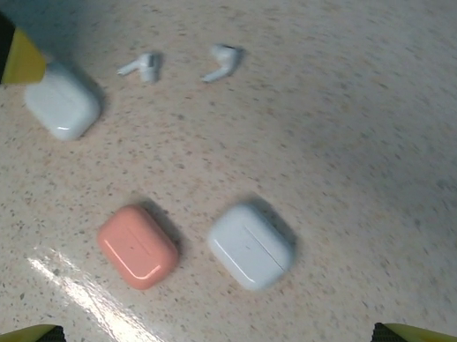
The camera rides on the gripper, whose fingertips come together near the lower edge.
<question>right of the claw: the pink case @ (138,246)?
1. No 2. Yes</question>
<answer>1. No</answer>
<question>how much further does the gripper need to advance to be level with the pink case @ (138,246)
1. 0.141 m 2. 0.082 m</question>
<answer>1. 0.141 m</answer>
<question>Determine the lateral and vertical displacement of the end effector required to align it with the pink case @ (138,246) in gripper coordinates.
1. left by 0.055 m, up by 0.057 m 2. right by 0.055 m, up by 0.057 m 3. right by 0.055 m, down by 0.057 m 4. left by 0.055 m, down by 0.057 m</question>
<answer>4. left by 0.055 m, down by 0.057 m</answer>
